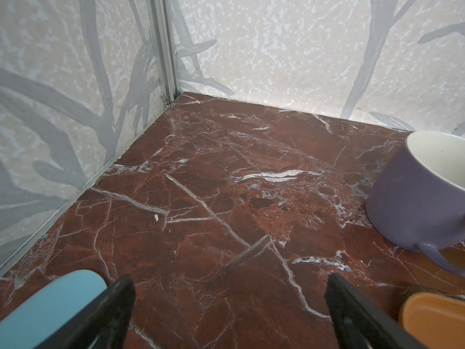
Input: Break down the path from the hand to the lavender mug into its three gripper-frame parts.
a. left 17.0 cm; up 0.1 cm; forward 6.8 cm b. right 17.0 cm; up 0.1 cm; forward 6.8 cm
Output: b. right 17.0 cm; up 0.1 cm; forward 6.8 cm
